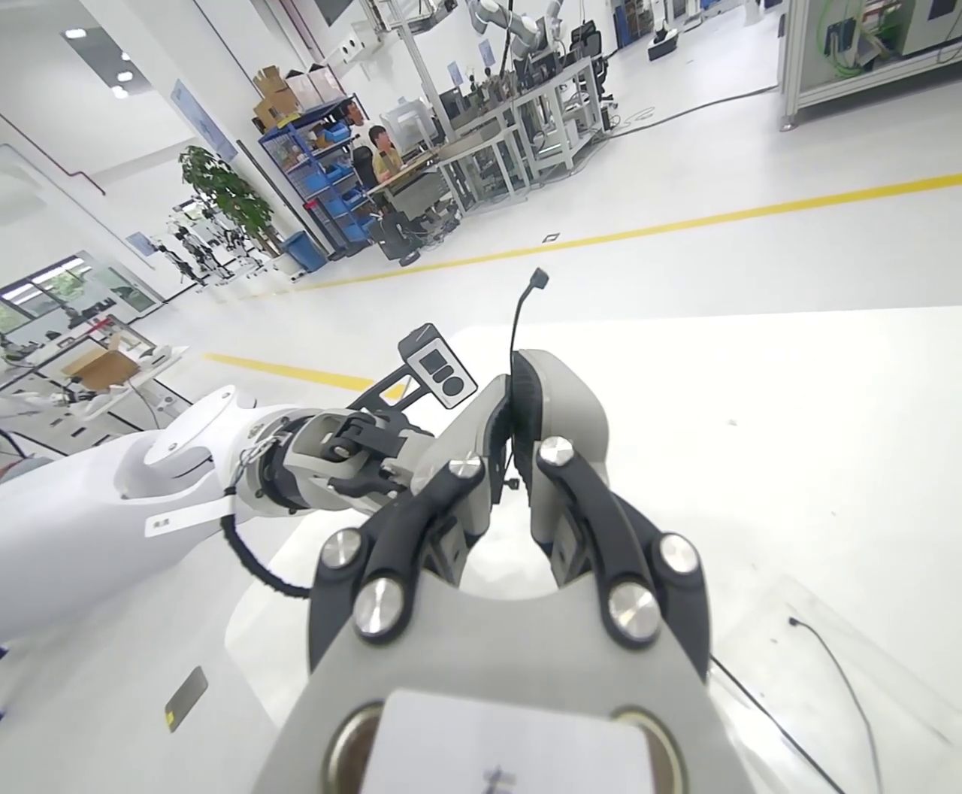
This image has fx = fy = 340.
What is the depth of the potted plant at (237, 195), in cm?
466.2
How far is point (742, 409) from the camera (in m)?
0.359
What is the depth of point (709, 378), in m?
0.403
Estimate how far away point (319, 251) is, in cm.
497.6
